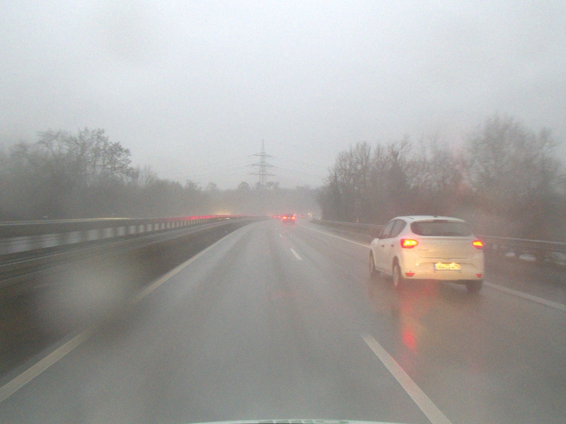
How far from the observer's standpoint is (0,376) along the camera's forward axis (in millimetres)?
5181

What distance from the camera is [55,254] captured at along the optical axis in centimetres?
1083

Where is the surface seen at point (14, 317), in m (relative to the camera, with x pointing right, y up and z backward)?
(-3.83, -1.44, -8.11)

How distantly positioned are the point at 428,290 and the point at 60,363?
21.1 ft

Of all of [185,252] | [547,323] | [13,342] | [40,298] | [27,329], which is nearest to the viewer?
[13,342]

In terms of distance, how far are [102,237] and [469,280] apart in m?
8.53

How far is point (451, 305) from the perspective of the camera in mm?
10047

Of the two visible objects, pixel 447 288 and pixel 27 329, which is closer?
pixel 27 329

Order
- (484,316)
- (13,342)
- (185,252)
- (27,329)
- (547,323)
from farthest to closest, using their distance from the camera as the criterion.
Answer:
(185,252) → (484,316) → (547,323) → (27,329) → (13,342)

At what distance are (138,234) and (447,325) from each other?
1076 centimetres

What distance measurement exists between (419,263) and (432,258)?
0.85 ft

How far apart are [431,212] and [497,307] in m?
1.94

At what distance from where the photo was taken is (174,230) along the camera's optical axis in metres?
24.7

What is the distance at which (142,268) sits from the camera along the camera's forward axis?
1478cm

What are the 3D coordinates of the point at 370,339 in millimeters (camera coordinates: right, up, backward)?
(1067, -1470, -6956)

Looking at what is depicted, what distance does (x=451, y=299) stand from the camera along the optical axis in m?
10.0

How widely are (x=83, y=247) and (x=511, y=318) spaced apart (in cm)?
873

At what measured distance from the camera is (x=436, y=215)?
34.9 feet

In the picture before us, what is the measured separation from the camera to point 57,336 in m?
6.89

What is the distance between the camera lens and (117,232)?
50.0 ft

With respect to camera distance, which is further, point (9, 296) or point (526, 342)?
point (526, 342)

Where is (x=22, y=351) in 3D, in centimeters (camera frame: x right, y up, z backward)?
(-282, -143, -613)

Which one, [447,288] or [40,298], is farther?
[447,288]
